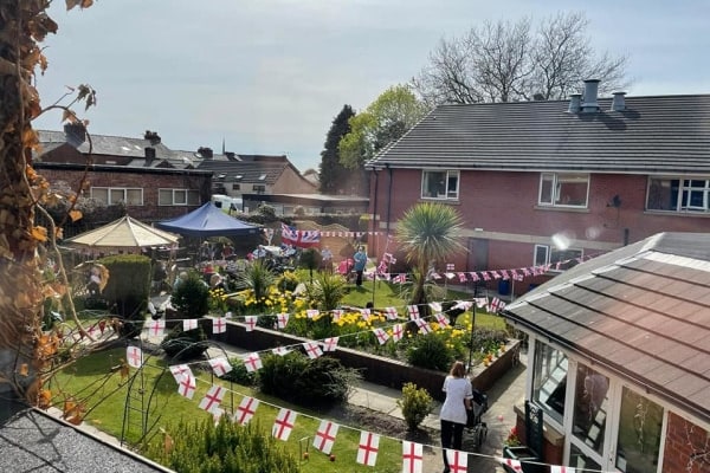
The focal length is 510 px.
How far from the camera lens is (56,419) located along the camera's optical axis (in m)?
2.68

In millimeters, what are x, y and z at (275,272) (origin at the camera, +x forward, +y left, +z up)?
(20516, 3193, -1443)

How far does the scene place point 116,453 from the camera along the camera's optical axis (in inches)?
97.0

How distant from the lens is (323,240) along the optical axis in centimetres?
2992

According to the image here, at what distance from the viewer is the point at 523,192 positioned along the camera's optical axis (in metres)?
20.9

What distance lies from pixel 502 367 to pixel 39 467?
10567 mm

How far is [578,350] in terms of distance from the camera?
567 centimetres

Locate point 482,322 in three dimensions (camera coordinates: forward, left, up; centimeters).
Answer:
(1520, -377, -254)

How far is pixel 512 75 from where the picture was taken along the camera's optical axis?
39.6m

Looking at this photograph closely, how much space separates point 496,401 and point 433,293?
4717 mm

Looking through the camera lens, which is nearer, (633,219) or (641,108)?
(633,219)

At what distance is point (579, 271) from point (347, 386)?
471cm

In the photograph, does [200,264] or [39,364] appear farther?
[200,264]

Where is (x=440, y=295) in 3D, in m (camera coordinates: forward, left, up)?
(15.80, -2.64, -1.80)

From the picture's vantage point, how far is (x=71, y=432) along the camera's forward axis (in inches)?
102

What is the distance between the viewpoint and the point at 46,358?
2.87 meters

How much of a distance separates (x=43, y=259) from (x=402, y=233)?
12.5 meters

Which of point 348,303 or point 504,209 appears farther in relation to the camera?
point 504,209

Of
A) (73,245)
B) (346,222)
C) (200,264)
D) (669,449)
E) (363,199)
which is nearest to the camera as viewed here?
(669,449)

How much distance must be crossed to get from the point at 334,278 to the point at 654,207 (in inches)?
489

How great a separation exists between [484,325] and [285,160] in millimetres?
53659

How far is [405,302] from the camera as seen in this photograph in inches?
618

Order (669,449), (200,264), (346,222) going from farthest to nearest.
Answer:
(346,222), (200,264), (669,449)
